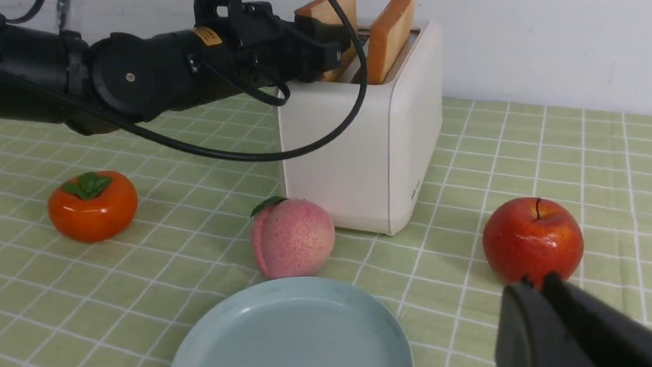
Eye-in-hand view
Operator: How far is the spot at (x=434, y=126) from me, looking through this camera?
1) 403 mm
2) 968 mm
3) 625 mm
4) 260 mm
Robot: 3)
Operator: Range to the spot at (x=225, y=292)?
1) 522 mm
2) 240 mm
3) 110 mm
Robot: 1)
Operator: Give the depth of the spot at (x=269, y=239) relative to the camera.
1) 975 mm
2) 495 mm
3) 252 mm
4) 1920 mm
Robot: 2)
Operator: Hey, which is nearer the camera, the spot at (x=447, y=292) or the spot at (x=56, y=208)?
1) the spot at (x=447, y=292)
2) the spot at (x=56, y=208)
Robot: 1)
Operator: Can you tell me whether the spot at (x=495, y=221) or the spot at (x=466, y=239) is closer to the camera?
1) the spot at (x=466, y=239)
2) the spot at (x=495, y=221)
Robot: 2)
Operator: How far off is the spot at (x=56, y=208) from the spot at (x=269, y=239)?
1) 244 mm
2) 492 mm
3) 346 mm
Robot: 1)
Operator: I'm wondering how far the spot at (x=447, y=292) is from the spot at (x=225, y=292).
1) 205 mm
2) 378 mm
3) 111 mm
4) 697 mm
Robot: 1)
